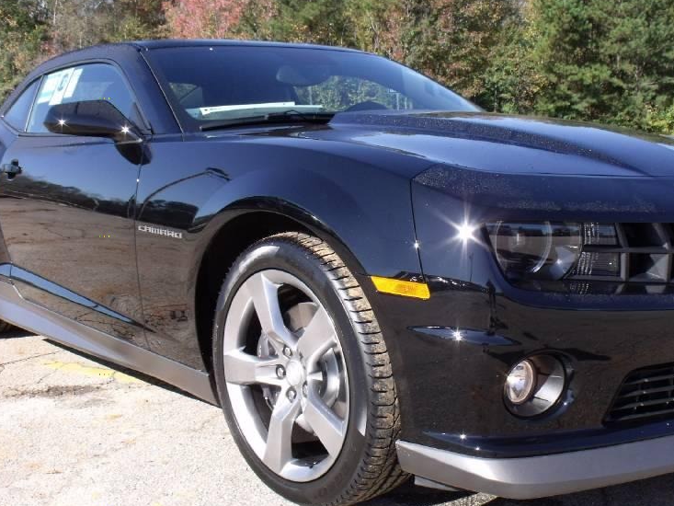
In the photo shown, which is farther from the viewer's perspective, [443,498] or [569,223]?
[443,498]

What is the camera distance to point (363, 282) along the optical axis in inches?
81.2

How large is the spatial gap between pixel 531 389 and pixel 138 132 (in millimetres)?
1742

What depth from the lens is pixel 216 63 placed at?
3336mm

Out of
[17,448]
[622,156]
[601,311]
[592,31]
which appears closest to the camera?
[601,311]

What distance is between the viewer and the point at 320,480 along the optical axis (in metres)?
2.27

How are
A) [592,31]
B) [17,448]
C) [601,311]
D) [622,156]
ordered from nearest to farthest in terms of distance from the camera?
1. [601,311]
2. [622,156]
3. [17,448]
4. [592,31]

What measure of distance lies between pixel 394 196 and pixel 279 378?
71 cm

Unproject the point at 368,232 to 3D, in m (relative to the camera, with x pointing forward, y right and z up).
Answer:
(2.06, 0.08, 0.05)

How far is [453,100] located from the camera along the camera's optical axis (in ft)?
12.6

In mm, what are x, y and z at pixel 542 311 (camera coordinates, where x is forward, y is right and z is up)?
(1877, 473, -134)

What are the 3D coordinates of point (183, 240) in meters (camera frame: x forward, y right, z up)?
(2.66, -0.48, 0.04)

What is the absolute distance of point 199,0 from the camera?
2769 cm

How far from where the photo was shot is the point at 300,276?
2249 millimetres

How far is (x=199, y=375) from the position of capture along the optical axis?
2.75 m

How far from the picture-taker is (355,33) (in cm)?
3269

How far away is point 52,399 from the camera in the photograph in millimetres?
3468

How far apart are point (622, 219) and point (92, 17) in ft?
137

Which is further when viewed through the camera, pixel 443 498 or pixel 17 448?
pixel 17 448

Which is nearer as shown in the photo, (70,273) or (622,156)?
(622,156)

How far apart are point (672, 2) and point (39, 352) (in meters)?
41.7

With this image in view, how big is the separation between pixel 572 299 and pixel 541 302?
0.08 m

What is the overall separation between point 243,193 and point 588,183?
0.98m
